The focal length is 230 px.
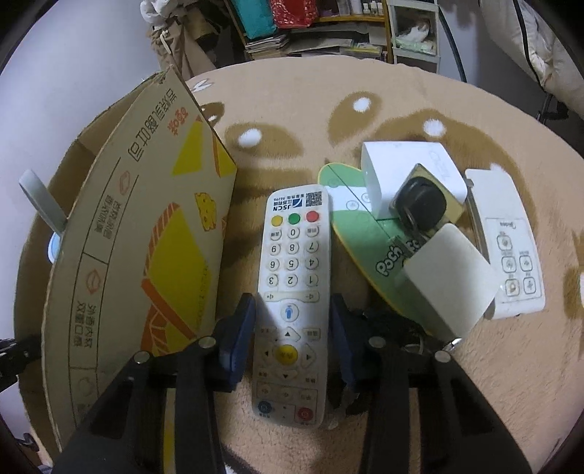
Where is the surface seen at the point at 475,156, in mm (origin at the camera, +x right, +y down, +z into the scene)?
(156, -72, 131)

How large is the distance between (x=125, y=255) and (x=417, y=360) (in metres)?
0.12

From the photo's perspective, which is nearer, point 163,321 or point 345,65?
point 163,321

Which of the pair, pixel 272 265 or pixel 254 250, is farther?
pixel 254 250

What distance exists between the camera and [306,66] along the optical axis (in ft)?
0.88

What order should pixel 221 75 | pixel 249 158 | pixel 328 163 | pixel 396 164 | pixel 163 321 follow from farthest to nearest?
pixel 221 75, pixel 249 158, pixel 328 163, pixel 396 164, pixel 163 321

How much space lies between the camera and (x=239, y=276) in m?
0.15

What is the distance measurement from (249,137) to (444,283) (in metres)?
0.20

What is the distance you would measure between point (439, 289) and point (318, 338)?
0.07 m

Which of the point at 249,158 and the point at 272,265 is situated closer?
the point at 272,265

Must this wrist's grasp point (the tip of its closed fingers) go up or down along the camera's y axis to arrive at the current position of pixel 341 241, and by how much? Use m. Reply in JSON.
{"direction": "up", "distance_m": 0.037}

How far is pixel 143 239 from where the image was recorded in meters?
0.08

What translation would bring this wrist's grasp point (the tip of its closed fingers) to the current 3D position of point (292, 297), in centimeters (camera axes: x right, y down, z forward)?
(0.0, -0.7, -1.2)

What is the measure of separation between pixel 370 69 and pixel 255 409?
1.254 feet

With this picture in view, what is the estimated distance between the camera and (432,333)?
94mm

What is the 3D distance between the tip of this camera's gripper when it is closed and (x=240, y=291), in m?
0.04

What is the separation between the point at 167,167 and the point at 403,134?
178 mm

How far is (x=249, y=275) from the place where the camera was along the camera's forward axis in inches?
5.71

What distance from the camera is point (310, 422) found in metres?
0.09

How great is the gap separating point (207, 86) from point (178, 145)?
1.072ft

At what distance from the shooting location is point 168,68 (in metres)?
0.09

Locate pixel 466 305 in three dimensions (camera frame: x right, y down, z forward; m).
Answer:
(0.085, 0.030, 0.081)

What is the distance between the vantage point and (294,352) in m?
0.11

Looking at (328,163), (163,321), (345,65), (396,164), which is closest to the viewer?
(163,321)

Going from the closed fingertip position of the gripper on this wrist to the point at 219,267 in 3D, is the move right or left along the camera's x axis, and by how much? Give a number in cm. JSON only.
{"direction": "left", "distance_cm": 5.0}

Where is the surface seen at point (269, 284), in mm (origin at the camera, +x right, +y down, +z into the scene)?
(-12, 24, 125)

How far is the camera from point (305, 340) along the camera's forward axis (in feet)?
0.35
